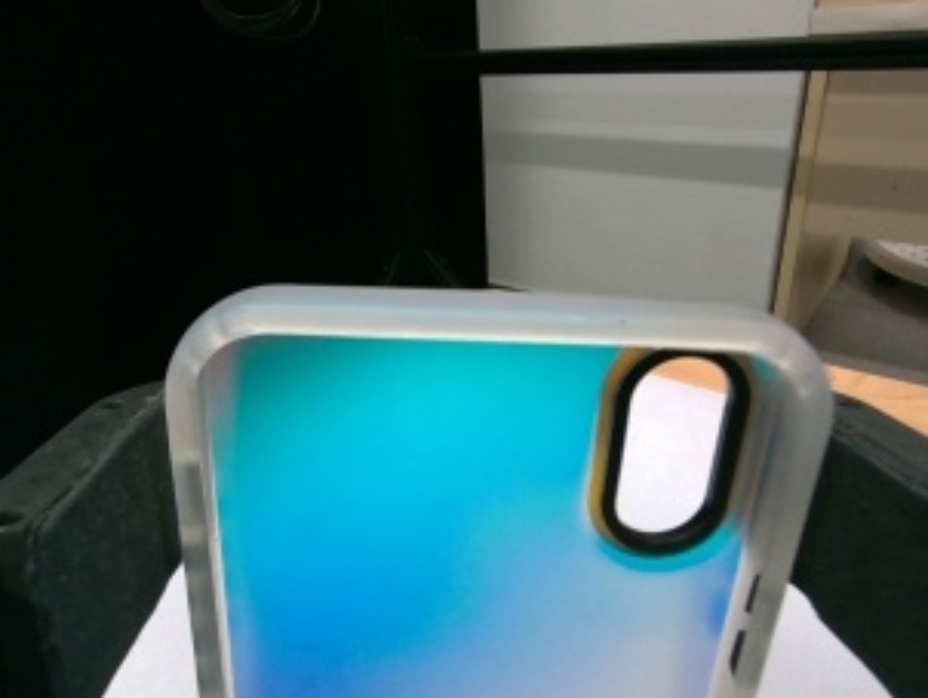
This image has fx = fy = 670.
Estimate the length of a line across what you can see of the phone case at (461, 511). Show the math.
Physical span: about 7.4 cm
Edges: (179, 511), (803, 511)
Span in the image = 803 - 179 = 624 px
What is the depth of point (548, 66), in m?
1.154
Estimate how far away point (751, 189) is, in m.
1.316
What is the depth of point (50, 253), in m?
1.077
